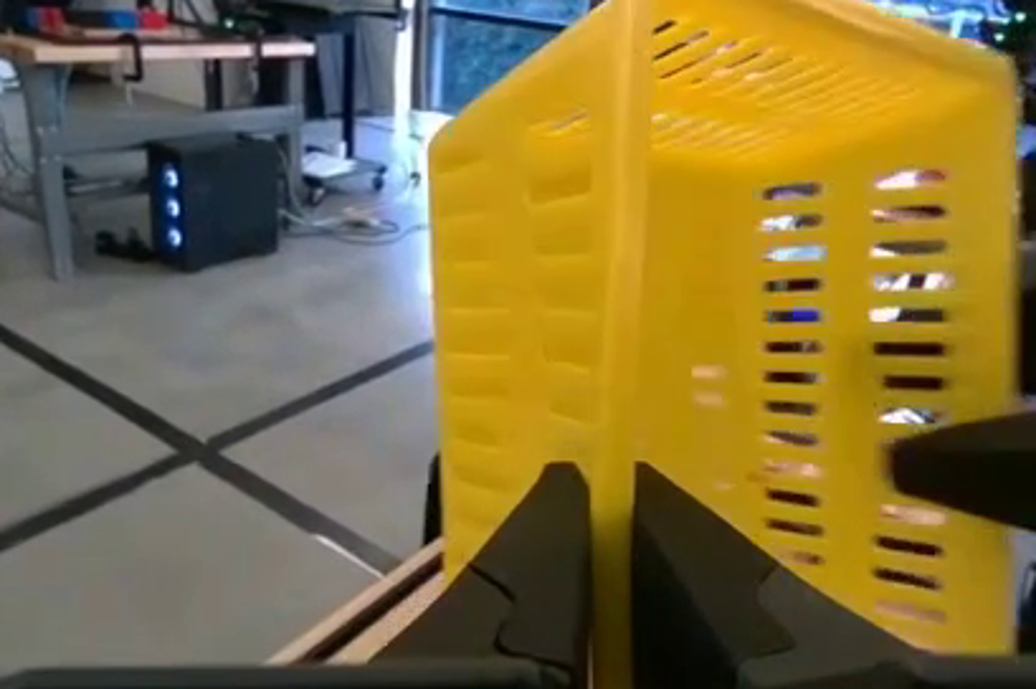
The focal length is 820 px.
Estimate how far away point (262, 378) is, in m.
2.634
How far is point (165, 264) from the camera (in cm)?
346.5
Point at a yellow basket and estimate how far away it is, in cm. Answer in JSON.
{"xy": [725, 178], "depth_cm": 18.5}
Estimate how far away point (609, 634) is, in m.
0.092
